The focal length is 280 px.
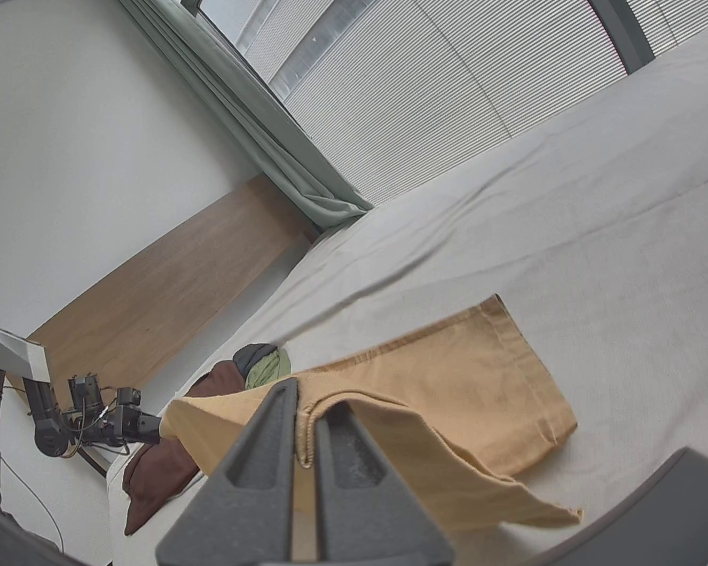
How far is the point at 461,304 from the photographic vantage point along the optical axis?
0.428m

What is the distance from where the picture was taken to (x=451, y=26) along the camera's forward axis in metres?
0.702

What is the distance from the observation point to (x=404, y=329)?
0.467m

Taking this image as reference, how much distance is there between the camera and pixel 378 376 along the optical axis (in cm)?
39.5

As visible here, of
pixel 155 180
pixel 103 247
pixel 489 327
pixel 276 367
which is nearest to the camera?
pixel 489 327

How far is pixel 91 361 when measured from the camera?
669 millimetres

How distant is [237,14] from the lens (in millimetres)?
912

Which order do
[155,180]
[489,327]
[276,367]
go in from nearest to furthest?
[489,327]
[276,367]
[155,180]

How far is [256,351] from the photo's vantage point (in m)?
0.641

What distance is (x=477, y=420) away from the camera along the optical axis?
0.805ft

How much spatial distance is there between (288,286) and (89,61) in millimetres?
1578

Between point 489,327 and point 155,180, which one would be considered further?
point 155,180

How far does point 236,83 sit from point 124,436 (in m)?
1.382

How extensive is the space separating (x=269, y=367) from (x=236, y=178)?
3.496 ft

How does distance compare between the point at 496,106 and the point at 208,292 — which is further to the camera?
the point at 208,292

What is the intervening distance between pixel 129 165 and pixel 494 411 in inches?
55.33

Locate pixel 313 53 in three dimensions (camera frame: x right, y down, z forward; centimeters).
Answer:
(-14.2, -99.9, 95.1)

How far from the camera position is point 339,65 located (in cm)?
94.2

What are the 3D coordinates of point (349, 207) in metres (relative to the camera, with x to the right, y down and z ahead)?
(-0.014, -0.353, 1.281)

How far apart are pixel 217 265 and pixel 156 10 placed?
1478mm

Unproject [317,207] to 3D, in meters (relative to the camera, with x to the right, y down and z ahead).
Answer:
(-0.171, -0.363, 1.287)

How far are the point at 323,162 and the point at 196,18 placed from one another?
1.115 meters

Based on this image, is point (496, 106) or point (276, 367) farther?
point (496, 106)
